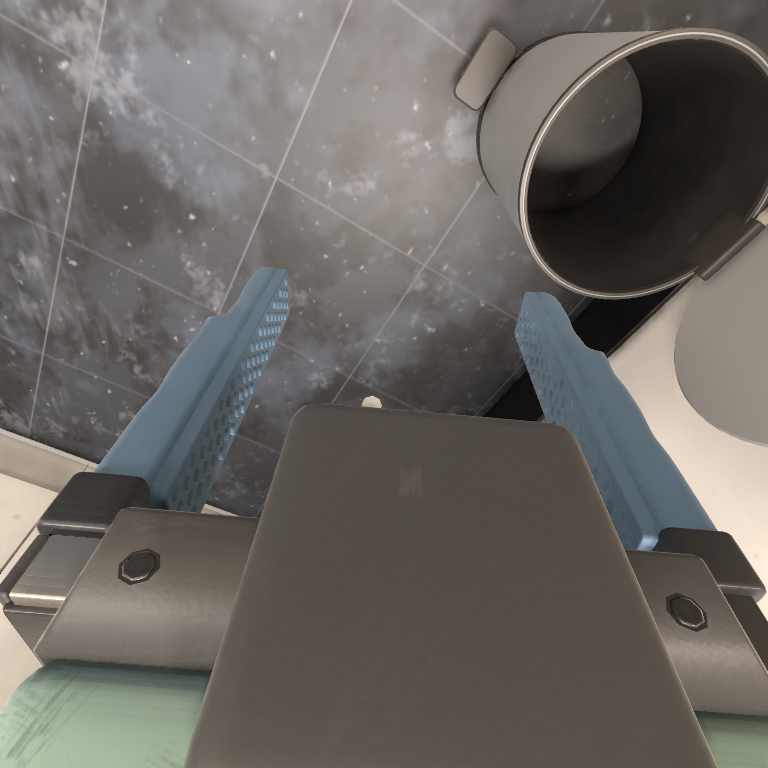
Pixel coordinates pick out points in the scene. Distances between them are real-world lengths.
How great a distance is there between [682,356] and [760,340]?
7.2 cm

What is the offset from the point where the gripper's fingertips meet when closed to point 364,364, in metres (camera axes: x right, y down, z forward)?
(-0.049, -0.013, 0.852)

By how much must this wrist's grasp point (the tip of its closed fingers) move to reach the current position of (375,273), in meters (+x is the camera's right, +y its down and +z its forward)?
(-0.023, -0.181, 0.728)

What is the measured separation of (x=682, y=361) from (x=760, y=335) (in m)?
0.072

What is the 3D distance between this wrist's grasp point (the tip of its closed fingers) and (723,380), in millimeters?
421

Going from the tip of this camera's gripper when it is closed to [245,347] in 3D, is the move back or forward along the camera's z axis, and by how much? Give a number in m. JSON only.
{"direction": "back", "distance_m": 0.047}

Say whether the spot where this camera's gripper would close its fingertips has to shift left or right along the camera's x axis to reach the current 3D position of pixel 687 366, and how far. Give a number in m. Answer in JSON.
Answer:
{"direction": "right", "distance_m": 0.305}

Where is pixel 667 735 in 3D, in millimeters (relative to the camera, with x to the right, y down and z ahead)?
(17, 21, 28)

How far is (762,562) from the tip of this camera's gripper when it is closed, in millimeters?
532

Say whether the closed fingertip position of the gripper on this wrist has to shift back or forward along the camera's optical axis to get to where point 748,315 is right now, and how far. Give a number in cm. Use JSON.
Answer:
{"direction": "forward", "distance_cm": 28.4}

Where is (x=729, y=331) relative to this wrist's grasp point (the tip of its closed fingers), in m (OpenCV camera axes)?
(0.330, -0.022, 0.294)

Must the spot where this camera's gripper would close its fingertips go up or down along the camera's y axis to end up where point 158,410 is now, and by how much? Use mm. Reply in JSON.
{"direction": "down", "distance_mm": 34}

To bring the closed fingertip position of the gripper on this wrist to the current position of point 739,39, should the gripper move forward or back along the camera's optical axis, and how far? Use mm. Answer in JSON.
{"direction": "forward", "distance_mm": 229}

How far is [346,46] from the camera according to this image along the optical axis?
68.8cm

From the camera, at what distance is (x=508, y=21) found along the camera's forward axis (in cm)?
66.5

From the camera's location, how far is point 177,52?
2.295ft

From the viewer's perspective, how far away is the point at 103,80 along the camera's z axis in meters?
0.724

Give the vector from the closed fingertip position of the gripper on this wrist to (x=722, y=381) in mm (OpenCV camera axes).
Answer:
(313, 26, 280)

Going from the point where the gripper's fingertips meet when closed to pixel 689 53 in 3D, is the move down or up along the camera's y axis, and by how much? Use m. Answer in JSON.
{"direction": "up", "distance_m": 0.315}

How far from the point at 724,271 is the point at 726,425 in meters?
0.175
